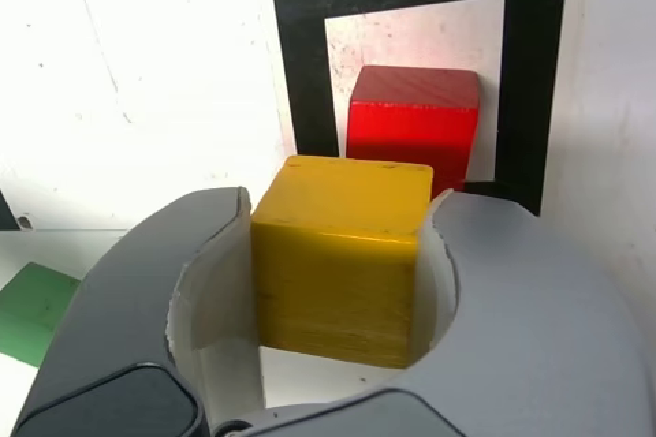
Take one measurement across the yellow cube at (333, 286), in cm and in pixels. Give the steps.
True span ≈ 5.1 cm
Endpoints: (327, 356), (345, 159)
Apparent span = √((345 - 327)² + (356 - 159)²) = 198 px
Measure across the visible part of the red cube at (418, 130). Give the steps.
True span ≈ 3.9 cm
Endpoints: (349, 124), (473, 135)
Apparent span = √((473 - 349)² + (135 - 124)²) = 124 px
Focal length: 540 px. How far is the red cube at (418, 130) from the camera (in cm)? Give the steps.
Depth = focal length · true span / apparent span = 540 · 3.9 / 124 = 17.0 cm
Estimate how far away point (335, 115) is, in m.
0.217
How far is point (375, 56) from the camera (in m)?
0.200
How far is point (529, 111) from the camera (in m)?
0.196
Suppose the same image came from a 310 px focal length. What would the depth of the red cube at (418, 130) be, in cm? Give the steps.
Depth = focal length · true span / apparent span = 310 · 3.9 / 124 = 9.8 cm
